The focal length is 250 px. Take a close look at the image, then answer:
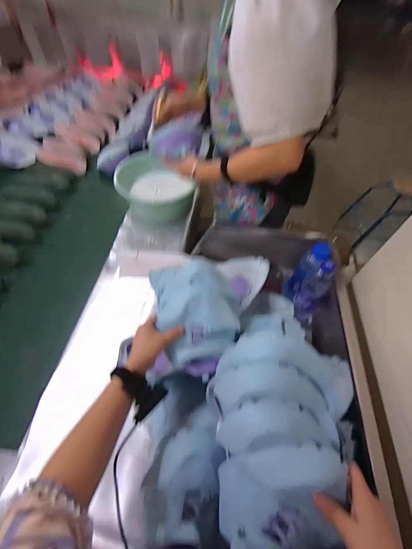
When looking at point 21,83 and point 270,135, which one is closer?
point 270,135

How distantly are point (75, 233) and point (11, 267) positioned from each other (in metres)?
0.268

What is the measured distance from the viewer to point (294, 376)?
1.071 ft

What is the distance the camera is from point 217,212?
87.6cm

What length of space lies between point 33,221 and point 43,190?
0.496ft

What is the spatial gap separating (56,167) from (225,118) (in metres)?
0.847

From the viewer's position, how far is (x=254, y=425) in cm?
33.5

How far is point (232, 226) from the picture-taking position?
2.484ft

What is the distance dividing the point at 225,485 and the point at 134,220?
0.822 meters

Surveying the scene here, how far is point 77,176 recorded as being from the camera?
106.2cm

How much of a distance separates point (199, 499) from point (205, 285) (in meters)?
0.361

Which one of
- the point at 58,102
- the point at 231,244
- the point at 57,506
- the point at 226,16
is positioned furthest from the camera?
the point at 58,102

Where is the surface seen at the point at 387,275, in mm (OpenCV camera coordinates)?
(373, 2, 510)

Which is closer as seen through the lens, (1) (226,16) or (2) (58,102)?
(1) (226,16)

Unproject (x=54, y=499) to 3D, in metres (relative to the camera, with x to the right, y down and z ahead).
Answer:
(-0.170, 0.252, 0.284)

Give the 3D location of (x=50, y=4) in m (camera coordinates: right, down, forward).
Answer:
(-0.883, -1.534, 1.436)

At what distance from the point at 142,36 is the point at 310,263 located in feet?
5.841

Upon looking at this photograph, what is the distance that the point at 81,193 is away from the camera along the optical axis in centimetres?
105.2

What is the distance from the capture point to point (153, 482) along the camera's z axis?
43.5cm

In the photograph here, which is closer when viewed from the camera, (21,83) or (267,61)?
(267,61)

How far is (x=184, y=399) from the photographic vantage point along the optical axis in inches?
21.57

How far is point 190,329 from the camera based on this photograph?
50.4cm

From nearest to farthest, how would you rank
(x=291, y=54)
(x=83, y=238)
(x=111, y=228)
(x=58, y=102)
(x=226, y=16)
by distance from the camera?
1. (x=291, y=54)
2. (x=226, y=16)
3. (x=83, y=238)
4. (x=111, y=228)
5. (x=58, y=102)
